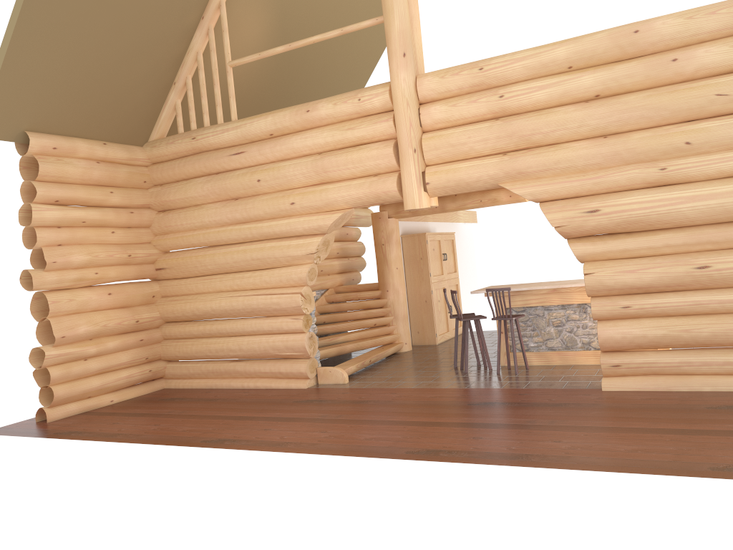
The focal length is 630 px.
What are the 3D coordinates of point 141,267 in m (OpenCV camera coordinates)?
(-4.02, -0.13, 11.32)

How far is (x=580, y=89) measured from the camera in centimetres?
805

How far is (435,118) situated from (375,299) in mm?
5075

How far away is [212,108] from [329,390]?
613 centimetres

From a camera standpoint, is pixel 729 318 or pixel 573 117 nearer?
pixel 729 318

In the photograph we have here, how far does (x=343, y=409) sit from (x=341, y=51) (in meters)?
9.15

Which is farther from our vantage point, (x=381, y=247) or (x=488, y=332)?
(x=488, y=332)

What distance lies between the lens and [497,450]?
19.8ft

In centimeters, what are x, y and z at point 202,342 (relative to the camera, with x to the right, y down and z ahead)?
(-287, 119, 1113)

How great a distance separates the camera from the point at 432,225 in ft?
50.9

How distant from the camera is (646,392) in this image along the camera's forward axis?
7677 millimetres

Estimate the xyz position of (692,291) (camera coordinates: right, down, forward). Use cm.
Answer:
(391, 20, 761)

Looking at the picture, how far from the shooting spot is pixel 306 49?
13.4 metres

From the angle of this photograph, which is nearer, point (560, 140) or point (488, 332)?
point (560, 140)

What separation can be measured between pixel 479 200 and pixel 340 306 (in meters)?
3.50

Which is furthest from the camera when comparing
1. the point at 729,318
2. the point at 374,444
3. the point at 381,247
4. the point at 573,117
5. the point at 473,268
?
the point at 473,268

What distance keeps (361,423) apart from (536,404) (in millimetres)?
2127

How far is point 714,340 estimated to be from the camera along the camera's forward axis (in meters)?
7.45

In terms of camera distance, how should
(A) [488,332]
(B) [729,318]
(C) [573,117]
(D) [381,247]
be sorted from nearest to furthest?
(B) [729,318] → (C) [573,117] → (D) [381,247] → (A) [488,332]

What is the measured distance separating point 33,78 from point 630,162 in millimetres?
8279

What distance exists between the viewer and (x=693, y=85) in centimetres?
745

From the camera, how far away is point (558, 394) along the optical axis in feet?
26.4

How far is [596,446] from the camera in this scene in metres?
5.88
